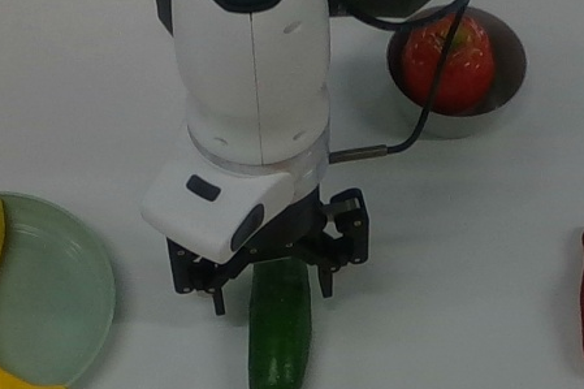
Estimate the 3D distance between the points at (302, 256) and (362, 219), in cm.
5.2
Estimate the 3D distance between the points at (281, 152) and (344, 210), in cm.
14.2
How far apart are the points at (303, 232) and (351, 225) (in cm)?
5.2
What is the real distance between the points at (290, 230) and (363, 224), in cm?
7.4
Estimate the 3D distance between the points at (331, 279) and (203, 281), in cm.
9.7
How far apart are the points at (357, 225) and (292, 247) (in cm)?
4.8
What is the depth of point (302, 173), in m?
0.699
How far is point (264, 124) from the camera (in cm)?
64.5
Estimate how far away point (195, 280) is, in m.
0.840
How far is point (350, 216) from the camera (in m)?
0.804
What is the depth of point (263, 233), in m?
0.751
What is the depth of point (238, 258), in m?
0.806
